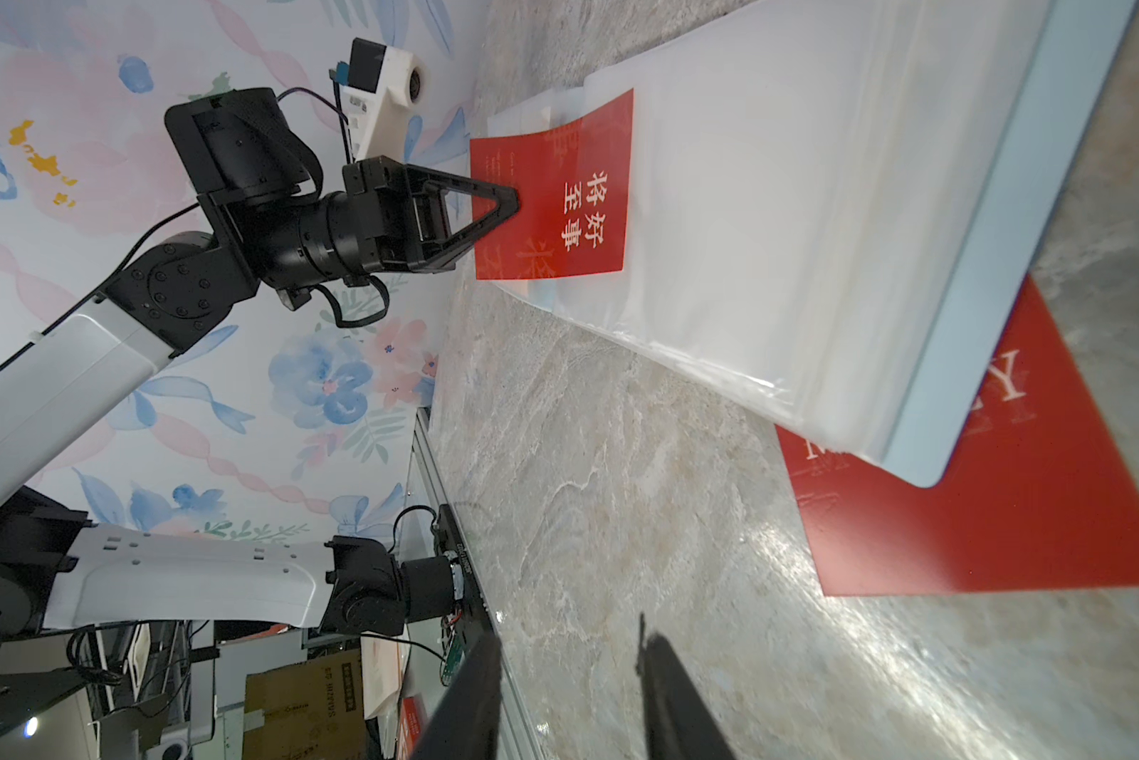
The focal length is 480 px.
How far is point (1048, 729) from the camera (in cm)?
13.2
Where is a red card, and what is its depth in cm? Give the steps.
Pixel: (564, 165)
Edges: (552, 130), (559, 276)
Span in the image = sqrt((559 - 552)**2 + (276 - 130)**2) = 146 px
Real span ~ 9.8 cm
Distance from the camera = focal length * real span / span in the image = 480 * 9.8 / 146 = 32.2 cm
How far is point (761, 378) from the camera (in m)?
0.20
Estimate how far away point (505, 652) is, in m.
0.46
